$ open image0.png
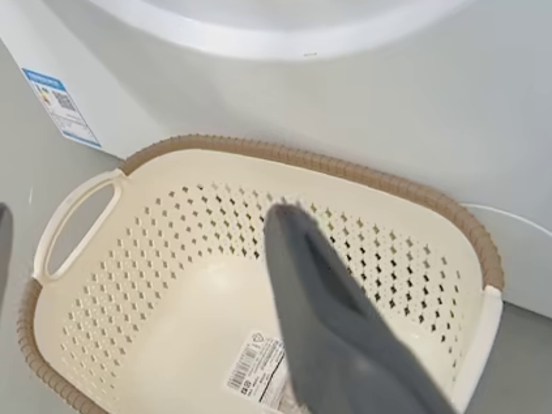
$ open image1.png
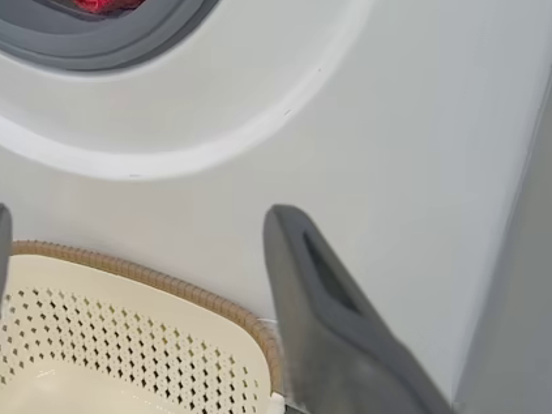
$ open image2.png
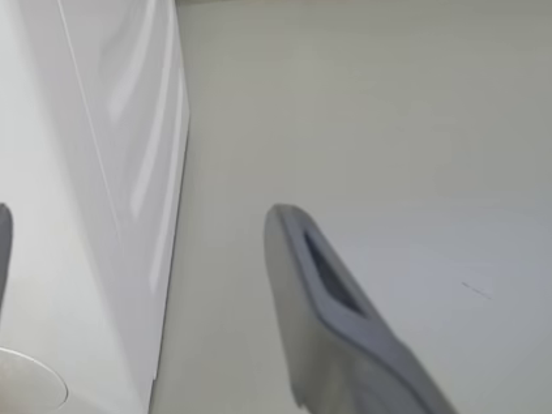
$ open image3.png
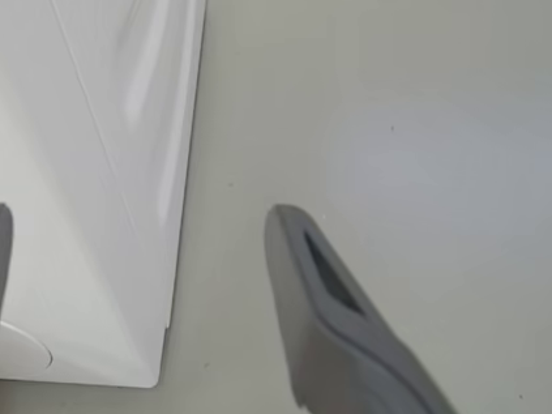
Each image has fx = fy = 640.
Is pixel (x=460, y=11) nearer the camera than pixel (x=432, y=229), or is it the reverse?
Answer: pixel (x=432, y=229)
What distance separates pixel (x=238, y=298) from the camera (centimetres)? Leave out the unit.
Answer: 46.2
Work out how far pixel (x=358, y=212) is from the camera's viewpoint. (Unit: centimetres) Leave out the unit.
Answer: 50.2
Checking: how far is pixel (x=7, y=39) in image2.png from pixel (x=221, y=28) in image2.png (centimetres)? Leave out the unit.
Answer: 76.3
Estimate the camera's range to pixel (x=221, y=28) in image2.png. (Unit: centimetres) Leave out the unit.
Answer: 99.5
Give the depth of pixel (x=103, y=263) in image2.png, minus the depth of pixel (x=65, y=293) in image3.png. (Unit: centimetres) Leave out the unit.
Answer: 8.0
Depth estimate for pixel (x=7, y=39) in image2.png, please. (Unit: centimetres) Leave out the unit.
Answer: 26.1
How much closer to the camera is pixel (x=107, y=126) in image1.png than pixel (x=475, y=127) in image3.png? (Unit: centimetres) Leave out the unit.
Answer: 11.9
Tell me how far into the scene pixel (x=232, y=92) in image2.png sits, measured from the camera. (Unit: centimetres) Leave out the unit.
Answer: 87.3
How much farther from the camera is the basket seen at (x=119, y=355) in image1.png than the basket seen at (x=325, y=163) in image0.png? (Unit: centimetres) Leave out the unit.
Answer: 7.9
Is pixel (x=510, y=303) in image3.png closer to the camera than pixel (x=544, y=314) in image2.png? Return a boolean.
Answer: true
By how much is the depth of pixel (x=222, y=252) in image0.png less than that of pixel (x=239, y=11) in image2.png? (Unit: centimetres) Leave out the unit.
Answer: 44.9
